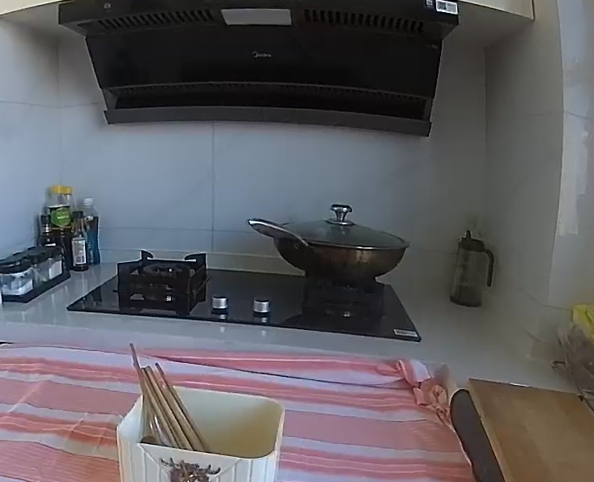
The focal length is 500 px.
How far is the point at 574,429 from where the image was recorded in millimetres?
627

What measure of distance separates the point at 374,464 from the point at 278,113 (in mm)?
955

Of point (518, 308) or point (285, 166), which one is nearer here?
point (518, 308)

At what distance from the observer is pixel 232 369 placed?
0.858 meters

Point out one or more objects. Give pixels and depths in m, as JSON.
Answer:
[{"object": "cream ribbed utensil holder", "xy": [198, 466], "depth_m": 0.423}, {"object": "wooden cutting board", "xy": [558, 450], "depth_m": 0.567}]

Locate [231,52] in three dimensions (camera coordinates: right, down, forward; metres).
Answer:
(-0.140, -0.488, 1.204)

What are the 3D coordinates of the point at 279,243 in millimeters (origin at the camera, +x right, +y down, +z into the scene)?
(-39, 5, 1125)

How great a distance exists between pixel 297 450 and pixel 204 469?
251 millimetres

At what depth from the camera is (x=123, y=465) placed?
17.06 inches

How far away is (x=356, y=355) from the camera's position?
0.878 m

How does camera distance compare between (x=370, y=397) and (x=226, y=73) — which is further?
(x=226, y=73)

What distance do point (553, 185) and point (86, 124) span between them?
4.155 ft

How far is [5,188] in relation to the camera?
112.4 cm

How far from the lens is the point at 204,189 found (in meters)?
1.439

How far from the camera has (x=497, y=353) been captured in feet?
3.162

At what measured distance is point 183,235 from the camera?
146.2 centimetres

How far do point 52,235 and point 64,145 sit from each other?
318 mm

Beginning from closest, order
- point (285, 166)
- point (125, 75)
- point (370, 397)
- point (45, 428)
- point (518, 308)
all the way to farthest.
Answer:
1. point (45, 428)
2. point (370, 397)
3. point (518, 308)
4. point (125, 75)
5. point (285, 166)
